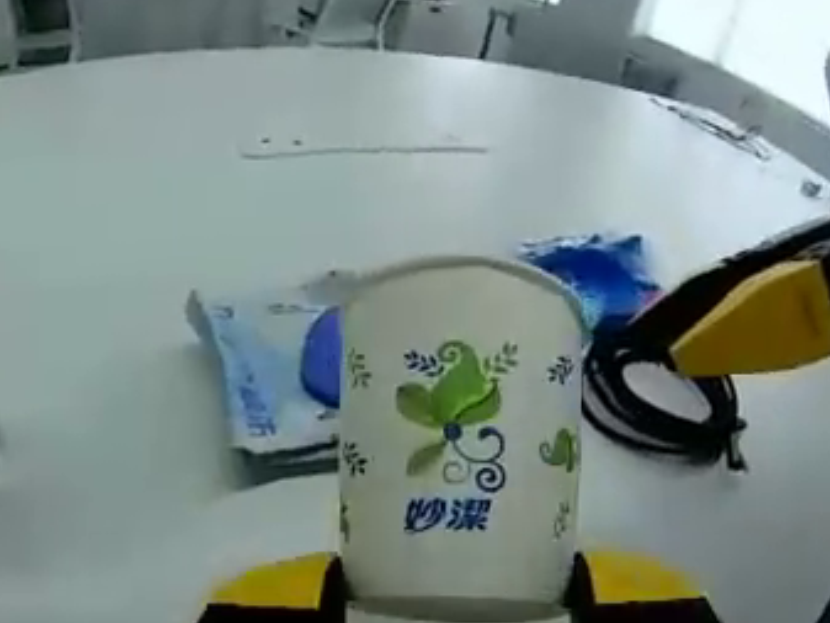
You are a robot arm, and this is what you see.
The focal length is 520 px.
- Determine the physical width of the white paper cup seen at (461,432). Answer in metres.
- approx. 0.05 m
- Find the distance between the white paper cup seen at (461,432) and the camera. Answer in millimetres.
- approx. 101 mm
